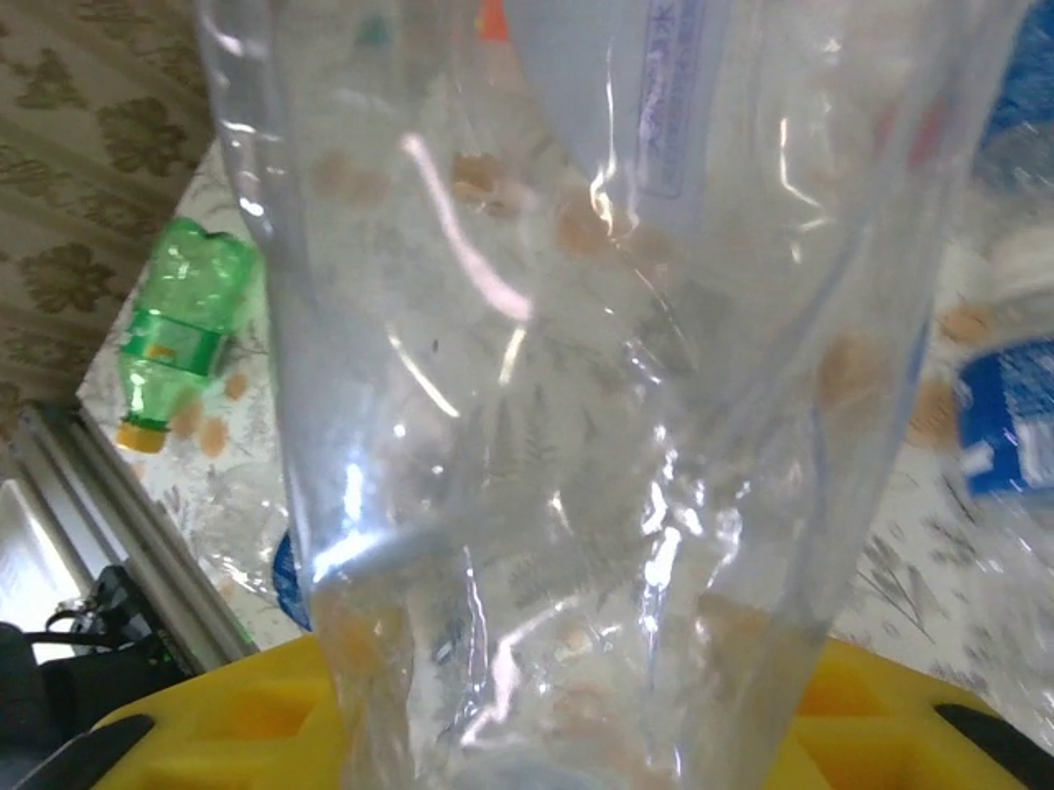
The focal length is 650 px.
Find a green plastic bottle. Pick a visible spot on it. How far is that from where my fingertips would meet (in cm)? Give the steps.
Where the fingertips would meet: pixel (539, 639), depth ≈ 9.3 cm
Green plastic bottle: pixel (188, 305), depth ≈ 43.6 cm
Forward = object depth - fingertip depth = 43.6 - 9.3 = 34.3 cm
Right of the fingertips ≈ -23.6 cm
Down from the fingertips ≈ -9.7 cm
Straight-line distance = √(forward² + right² + down²) = √(34.3² + (-23.6)² + (-9.7)²) = 42.7 cm
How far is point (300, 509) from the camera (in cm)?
39.2
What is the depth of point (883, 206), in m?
0.274
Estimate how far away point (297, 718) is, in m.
0.067
